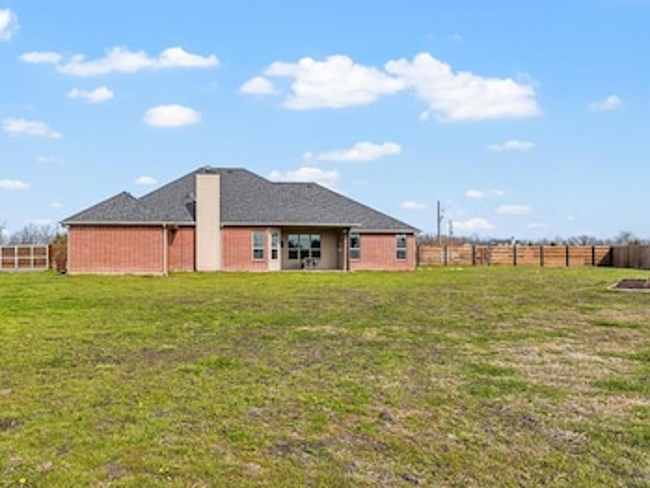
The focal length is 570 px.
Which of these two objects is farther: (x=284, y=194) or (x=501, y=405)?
(x=284, y=194)

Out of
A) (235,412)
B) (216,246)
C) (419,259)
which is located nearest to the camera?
(235,412)

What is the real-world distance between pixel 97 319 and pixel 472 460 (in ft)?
28.6

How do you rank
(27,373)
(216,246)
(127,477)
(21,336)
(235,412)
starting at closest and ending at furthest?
1. (127,477)
2. (235,412)
3. (27,373)
4. (21,336)
5. (216,246)

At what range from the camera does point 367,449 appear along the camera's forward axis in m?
4.51

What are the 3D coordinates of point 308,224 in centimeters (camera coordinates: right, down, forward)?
(-104, -103, 3173)

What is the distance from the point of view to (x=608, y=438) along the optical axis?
5038 millimetres

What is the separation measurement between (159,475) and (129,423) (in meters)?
1.16

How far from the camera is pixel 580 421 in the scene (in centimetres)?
547

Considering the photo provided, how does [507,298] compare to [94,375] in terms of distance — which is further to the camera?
[507,298]

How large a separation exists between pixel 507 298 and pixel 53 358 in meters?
12.8

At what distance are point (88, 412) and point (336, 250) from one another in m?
29.1

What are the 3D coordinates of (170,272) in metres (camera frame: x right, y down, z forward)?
(-7.99, 1.51, 28.71)

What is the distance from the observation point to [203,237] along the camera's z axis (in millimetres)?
30031

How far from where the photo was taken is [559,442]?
4.90 meters

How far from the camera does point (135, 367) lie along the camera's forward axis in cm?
688

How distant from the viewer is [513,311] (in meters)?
13.6

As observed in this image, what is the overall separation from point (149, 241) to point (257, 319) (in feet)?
59.4

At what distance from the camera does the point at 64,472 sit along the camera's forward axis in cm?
372

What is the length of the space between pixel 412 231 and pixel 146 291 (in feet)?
68.3

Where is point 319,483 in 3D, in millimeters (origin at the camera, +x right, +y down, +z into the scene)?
(-50, 1606, 3848)

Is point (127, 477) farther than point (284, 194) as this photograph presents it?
No

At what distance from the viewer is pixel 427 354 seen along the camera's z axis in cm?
833
